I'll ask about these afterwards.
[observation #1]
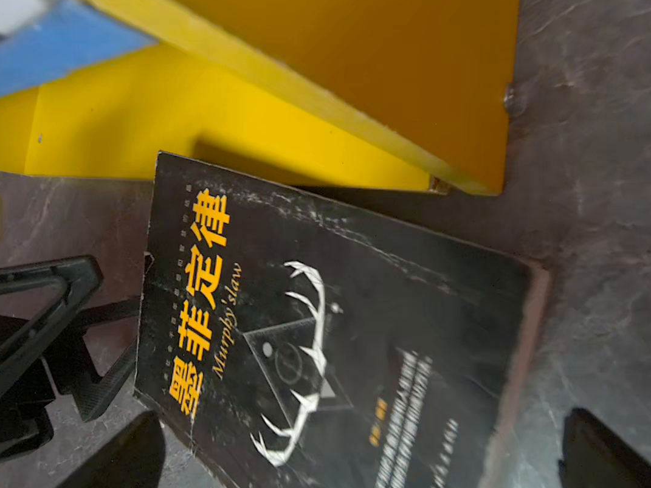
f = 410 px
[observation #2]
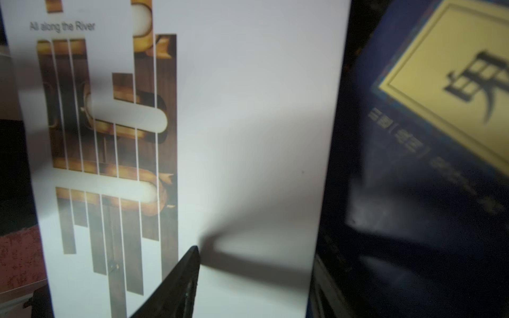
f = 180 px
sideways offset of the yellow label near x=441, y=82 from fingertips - right: 5.9 centimetres
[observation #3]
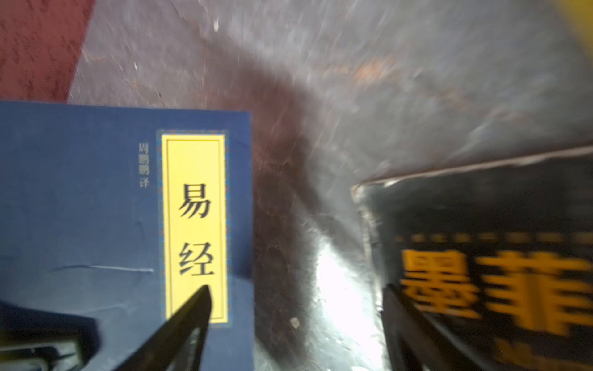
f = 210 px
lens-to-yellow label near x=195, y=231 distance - 10.5 centimetres
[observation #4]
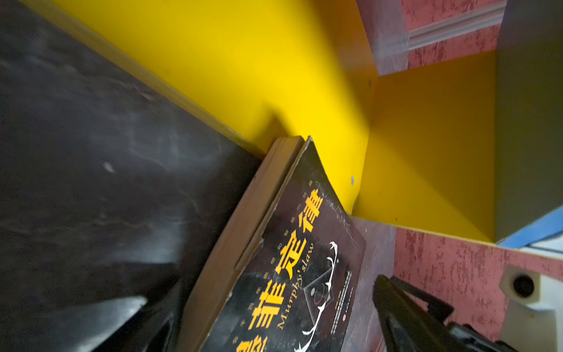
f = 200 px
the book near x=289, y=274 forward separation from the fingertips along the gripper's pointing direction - 1.9 centimetres
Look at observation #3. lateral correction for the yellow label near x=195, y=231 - left
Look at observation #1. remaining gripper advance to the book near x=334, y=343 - 6.6 centimetres
